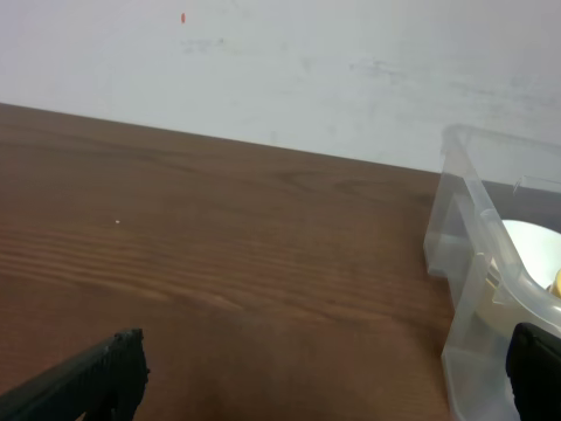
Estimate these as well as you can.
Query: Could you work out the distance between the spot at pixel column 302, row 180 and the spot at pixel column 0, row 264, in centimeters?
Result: Somewhere around 34.0cm.
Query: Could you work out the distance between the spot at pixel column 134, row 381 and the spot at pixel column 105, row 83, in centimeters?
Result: Somewhere around 61.4cm.
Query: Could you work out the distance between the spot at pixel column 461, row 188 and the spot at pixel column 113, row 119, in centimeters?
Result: Somewhere around 55.6cm.
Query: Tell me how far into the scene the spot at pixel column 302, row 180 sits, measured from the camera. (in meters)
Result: It's 0.536m away.
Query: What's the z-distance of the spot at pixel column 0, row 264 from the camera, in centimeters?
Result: The camera is 34.7cm from the spot at pixel column 0, row 264.
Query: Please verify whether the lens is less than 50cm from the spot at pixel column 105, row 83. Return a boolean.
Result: false
